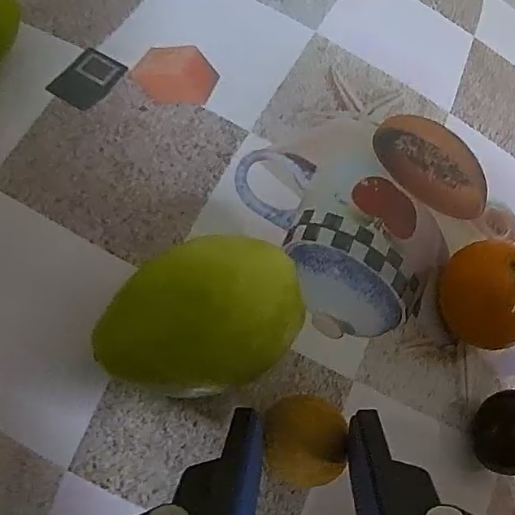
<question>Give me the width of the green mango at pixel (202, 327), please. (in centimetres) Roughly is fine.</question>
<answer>Around 5 centimetres, I'd say.</answer>
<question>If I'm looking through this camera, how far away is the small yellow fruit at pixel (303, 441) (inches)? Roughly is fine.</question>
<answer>That's 5 inches.</answer>
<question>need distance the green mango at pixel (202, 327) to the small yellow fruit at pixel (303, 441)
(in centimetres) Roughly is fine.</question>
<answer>Looks like 4 centimetres.</answer>
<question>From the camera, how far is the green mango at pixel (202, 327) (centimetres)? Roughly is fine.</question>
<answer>About 11 centimetres.</answer>
